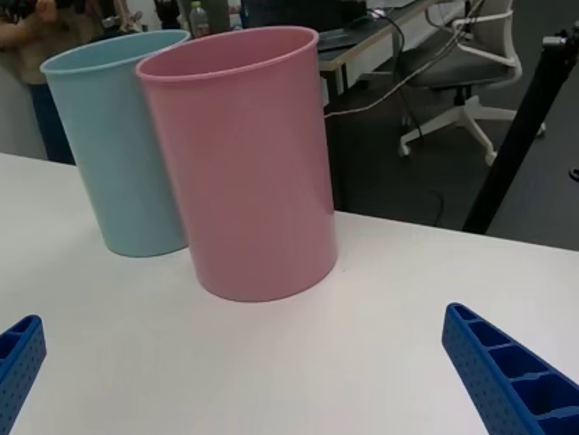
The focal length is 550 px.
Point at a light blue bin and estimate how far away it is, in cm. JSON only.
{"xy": [107, 119], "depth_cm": 53.5}
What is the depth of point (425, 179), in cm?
225.5
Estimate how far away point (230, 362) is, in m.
0.43
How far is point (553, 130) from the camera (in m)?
2.43
